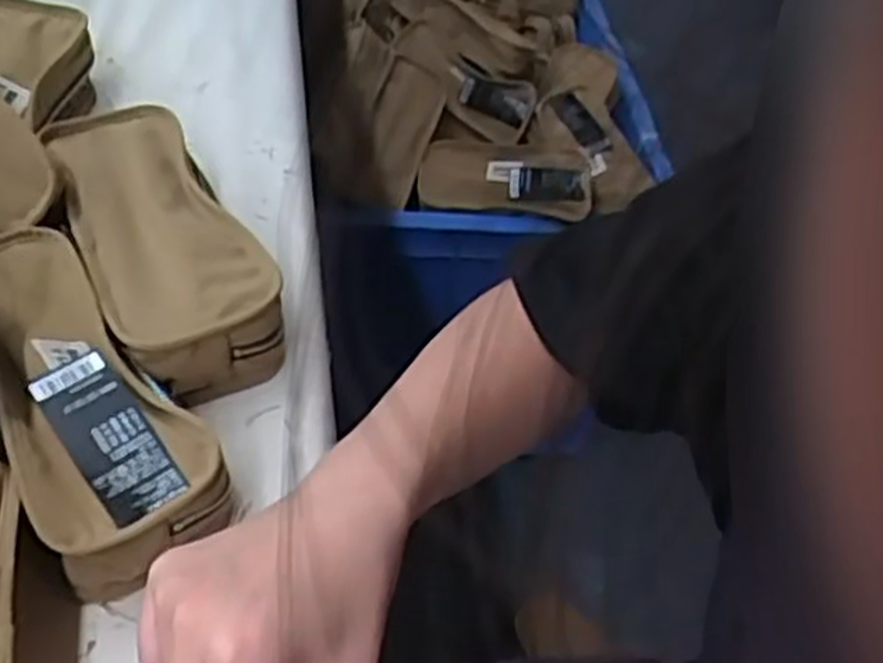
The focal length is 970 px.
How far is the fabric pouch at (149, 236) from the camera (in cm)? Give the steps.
Endpoints: (122, 109), (230, 393)
True span ~ 16.7 cm
Span in pixels = sqrt((230 - 122)**2 + (393 - 109)**2) = 304 px
Depth = focal length * true span / span in pixels = 970 * 16.7 / 304 = 53.3 cm
